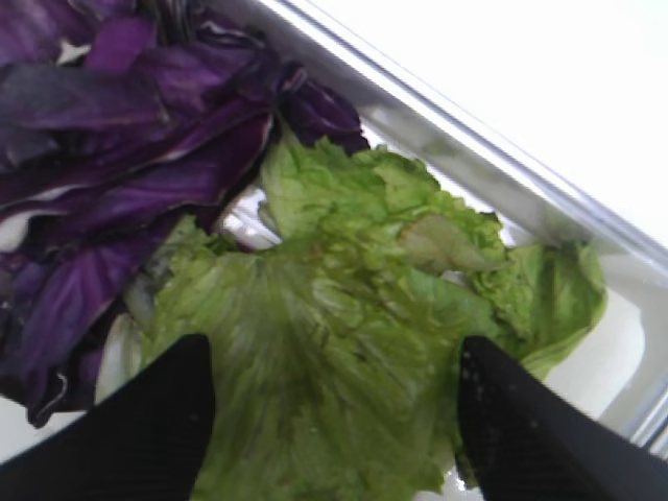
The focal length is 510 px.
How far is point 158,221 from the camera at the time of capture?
0.442 ft

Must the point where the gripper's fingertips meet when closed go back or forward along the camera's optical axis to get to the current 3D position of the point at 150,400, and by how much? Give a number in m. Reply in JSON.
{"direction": "back", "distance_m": 0.032}

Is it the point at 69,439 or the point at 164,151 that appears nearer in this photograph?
the point at 69,439

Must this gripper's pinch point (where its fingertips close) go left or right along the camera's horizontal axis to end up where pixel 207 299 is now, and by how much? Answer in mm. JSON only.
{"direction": "left", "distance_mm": 34}

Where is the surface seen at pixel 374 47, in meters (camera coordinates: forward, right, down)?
(0.146, 0.011, -0.054)

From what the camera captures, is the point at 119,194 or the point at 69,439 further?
the point at 119,194

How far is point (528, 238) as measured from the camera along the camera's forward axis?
0.487ft

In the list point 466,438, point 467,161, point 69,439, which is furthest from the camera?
point 467,161

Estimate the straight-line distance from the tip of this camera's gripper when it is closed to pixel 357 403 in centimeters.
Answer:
1.2

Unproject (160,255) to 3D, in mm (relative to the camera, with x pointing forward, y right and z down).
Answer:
(140, -48, 6)

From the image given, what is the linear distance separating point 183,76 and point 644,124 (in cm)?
12.9

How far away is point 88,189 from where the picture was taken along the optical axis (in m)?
0.125

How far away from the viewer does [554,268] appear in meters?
0.141

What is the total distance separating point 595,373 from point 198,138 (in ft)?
0.441

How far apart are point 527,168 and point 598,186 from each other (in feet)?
0.152

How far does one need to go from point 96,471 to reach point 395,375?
7.2 centimetres

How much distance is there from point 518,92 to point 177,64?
9.4cm

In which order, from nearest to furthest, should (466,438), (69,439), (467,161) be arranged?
(69,439)
(466,438)
(467,161)

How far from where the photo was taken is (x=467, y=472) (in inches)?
5.41

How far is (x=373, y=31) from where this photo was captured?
0.479 ft

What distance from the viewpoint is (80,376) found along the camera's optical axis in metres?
0.146

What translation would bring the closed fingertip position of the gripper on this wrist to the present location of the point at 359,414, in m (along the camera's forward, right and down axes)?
(0.007, 0.006, 0.011)

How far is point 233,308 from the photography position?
0.132 meters

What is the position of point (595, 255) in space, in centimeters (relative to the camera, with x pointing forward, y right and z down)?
(12.5, 6.3, 0.5)

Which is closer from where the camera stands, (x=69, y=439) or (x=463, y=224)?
(x=69, y=439)

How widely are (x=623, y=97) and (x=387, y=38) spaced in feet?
0.230

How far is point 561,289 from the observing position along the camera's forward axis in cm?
13.8
